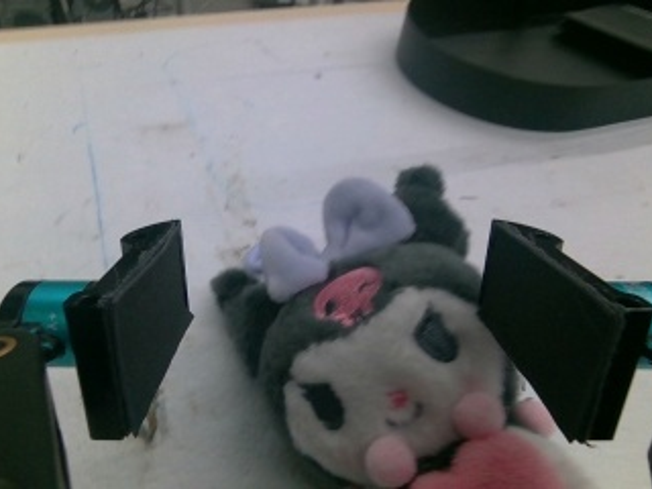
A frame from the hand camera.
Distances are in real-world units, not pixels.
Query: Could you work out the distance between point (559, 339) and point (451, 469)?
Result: 36 millimeters
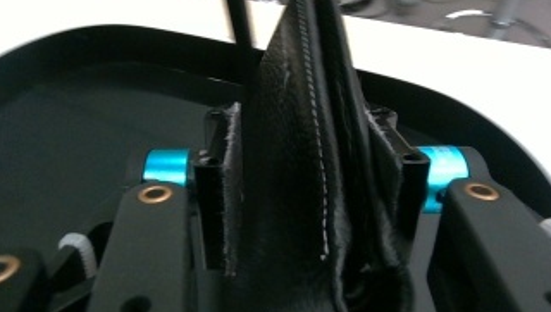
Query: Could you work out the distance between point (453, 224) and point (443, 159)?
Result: 20 millimeters
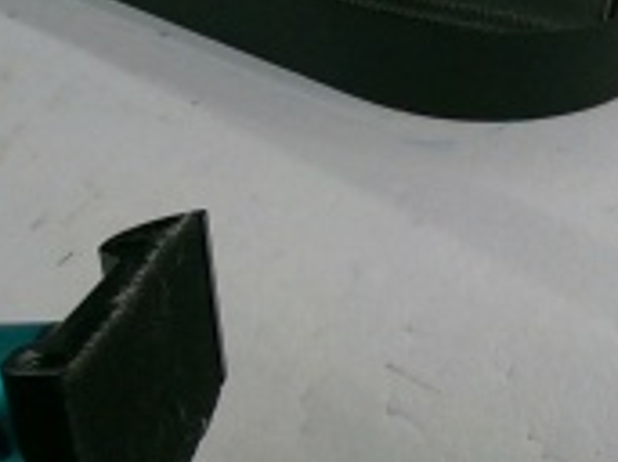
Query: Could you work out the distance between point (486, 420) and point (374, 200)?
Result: 67 millimeters
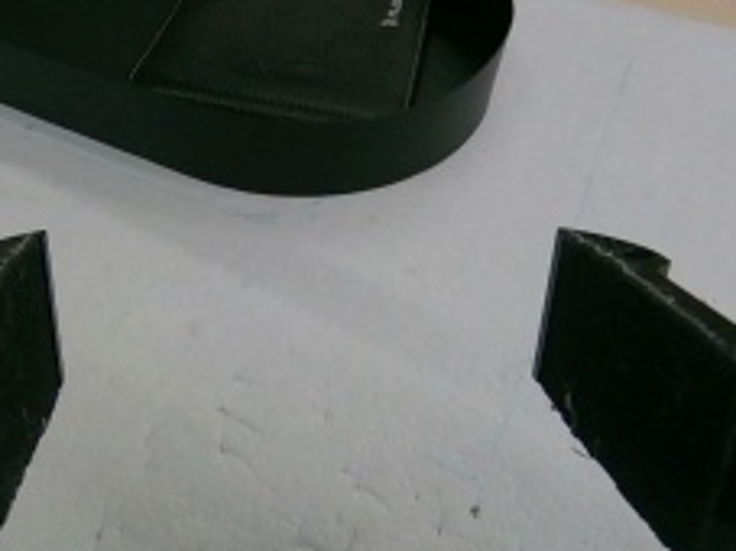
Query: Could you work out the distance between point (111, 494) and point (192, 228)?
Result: 90 millimeters
